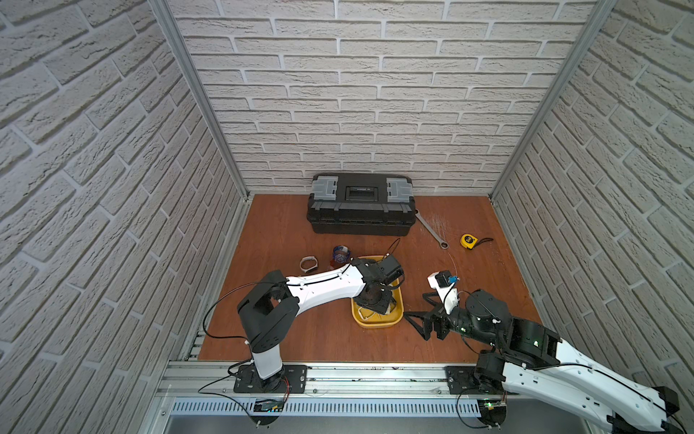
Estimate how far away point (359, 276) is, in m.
0.592
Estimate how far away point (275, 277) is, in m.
0.484
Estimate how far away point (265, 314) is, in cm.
48.1
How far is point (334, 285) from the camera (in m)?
0.537
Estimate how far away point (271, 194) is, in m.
1.227
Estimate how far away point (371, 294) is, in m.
0.635
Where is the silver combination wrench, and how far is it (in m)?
(444, 245), 1.054 m
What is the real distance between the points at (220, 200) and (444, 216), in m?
0.949
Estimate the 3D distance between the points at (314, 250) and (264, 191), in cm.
44.5
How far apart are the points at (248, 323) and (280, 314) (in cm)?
7.6
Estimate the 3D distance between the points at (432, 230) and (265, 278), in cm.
78.6
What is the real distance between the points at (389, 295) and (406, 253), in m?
0.312
